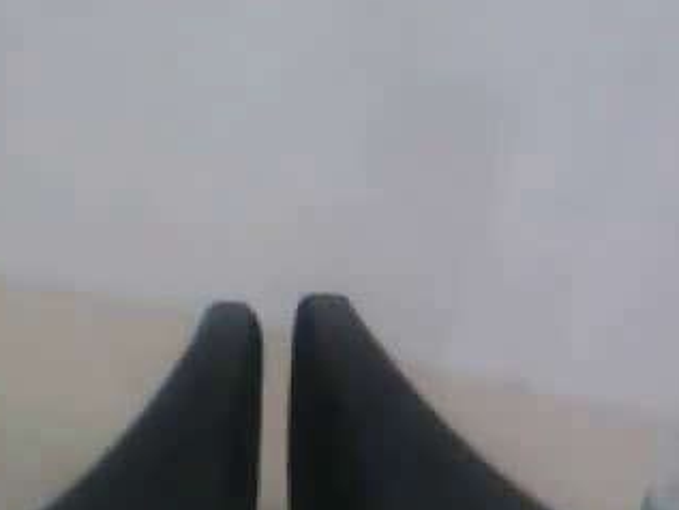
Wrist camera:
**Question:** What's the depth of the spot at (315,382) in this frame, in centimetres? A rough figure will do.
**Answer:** 10 centimetres

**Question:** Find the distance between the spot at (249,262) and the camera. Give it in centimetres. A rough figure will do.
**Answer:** 71 centimetres

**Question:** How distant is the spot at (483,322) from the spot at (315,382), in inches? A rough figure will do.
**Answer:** 26 inches

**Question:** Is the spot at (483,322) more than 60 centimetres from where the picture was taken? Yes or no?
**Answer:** yes

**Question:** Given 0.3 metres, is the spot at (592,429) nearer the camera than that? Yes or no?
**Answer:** no

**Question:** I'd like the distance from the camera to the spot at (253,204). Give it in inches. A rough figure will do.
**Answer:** 27 inches

